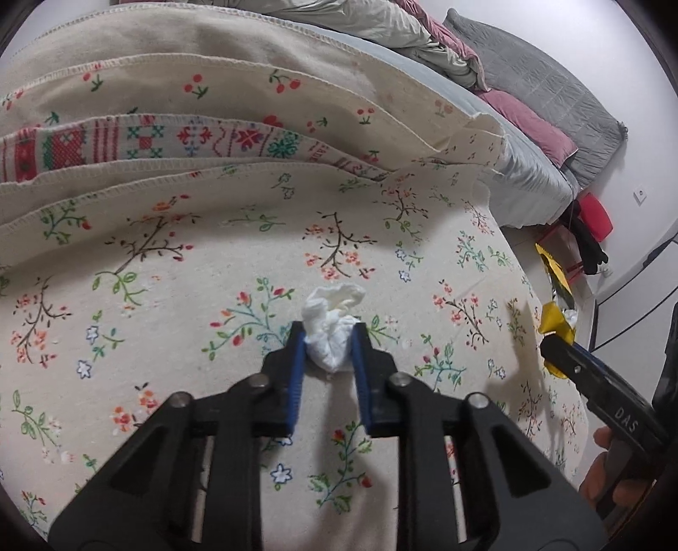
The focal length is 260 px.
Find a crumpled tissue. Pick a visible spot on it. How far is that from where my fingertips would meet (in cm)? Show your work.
Where the fingertips would meet: at (328, 334), depth: about 13.1 cm
Crumpled tissue: at (332, 327), depth: about 12.0 cm
Ahead = object depth - fingertip depth = 12.0 - 13.1 = -1.1 cm
Right of the fingertips: about 0.2 cm
Down from the fingertips: about -0.7 cm
Distance = sqrt(ahead^2 + right^2 + down^2) = sqrt((-1.1)^2 + 0.2^2 + (-0.7)^2) = 1.3 cm
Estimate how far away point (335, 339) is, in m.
0.117
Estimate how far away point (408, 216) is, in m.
0.215
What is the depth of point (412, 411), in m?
0.062
